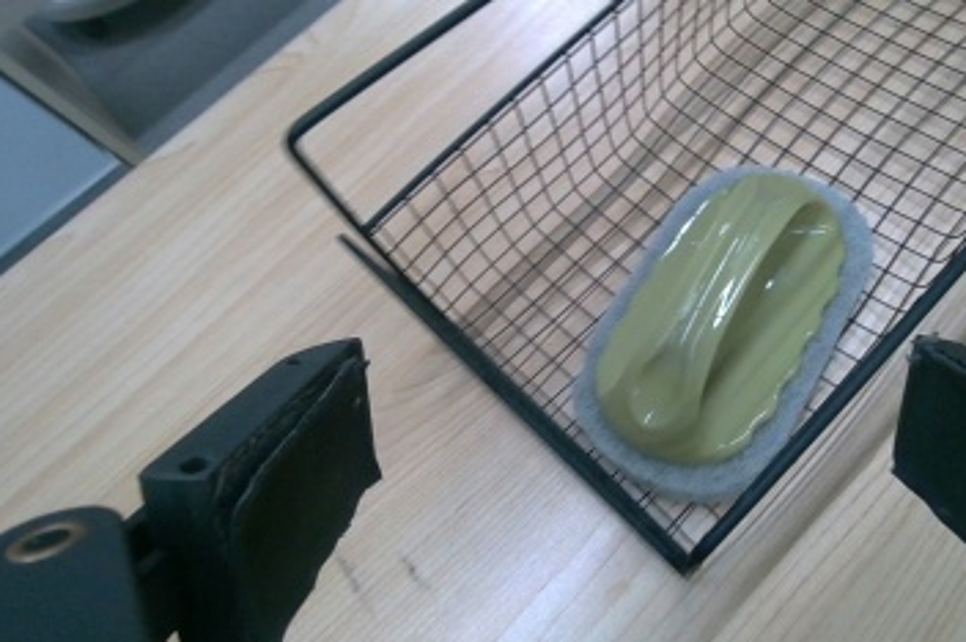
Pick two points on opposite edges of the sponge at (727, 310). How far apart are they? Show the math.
Physical size ≈ 12.3 cm
Opposite edges: (641, 484), (796, 175)
Apparent size = √((796 − 641)² + (484 − 175)²) = 346 px
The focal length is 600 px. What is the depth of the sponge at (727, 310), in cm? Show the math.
Depth = focal length × physical size / apparent size = 600 × 12.3 / 346 = 21.3 cm
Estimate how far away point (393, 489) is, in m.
0.241
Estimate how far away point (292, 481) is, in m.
0.070
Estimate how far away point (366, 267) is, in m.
0.289
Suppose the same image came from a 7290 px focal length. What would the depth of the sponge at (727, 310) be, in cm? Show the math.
Depth = focal length × physical size / apparent size = 7290 × 12.3 / 346 = 259.2 cm
